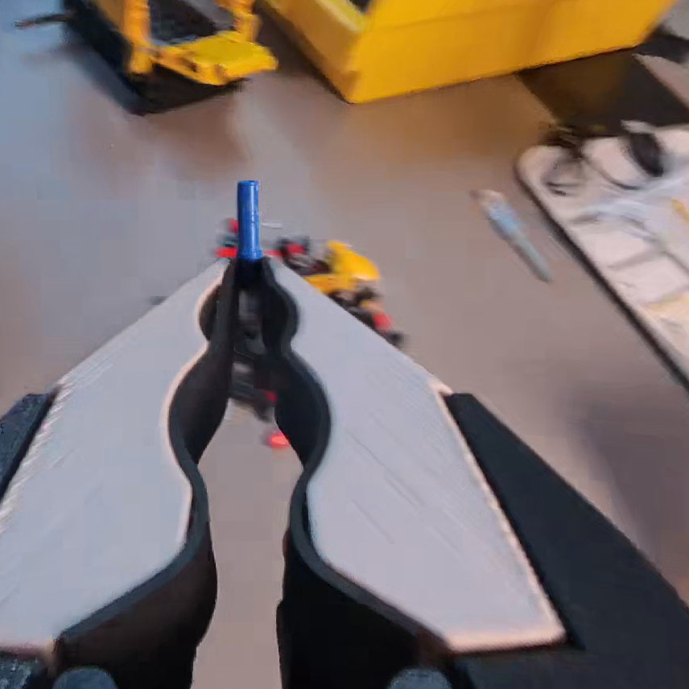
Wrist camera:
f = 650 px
Prompt: Assess if the small blue pin @ column 248, row 219 is at a larger distance from the camera than point column 59, row 314. Return a boolean.
Response: false

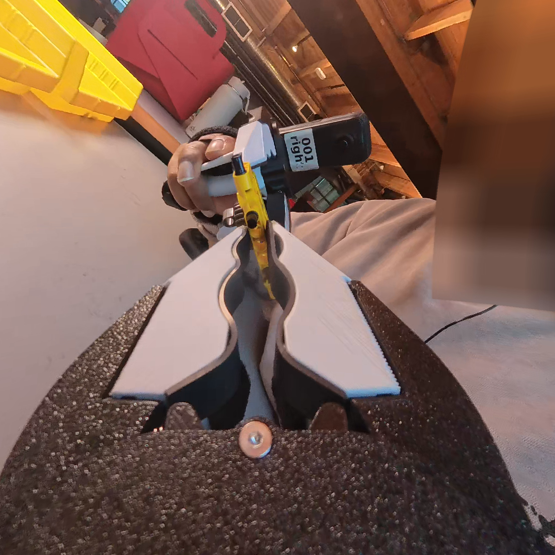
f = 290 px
Prompt: Assess if the red bag @ column 173, row 51 is at a larger distance from the camera than point column 131, row 411. Return a boolean.
Response: true

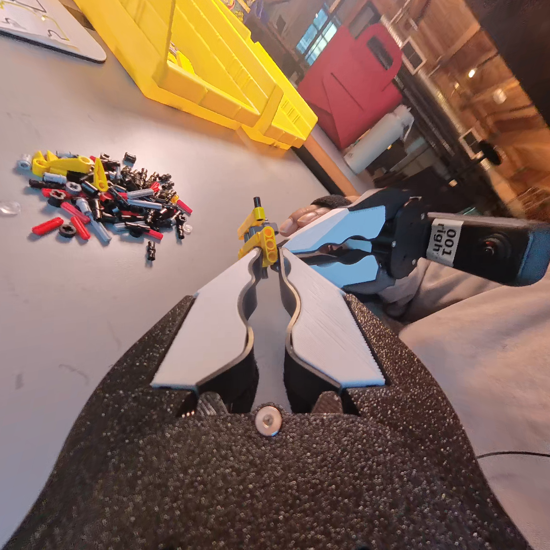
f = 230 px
Prompt: Assess if point column 295, row 105 is at a larger distance from the camera than the grey table @ column 74, row 297. Return a boolean.
Response: true

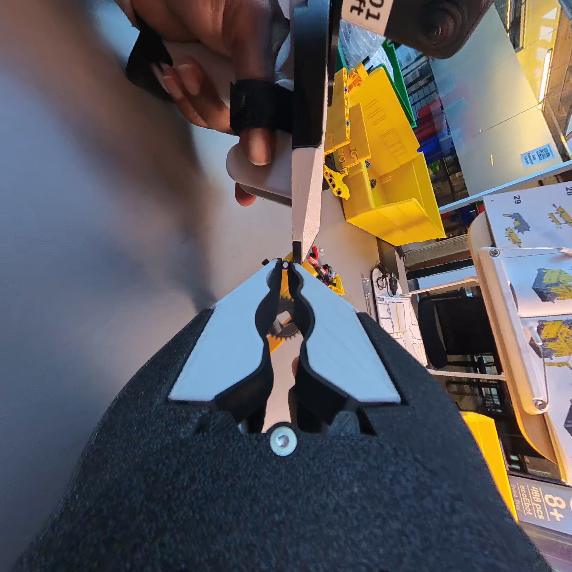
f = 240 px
Prompt: Assess if the stand @ column 499, row 310 is at a larger distance from the camera than the yellow truck-bed model @ column 387, row 161. Return a boolean.
Response: false

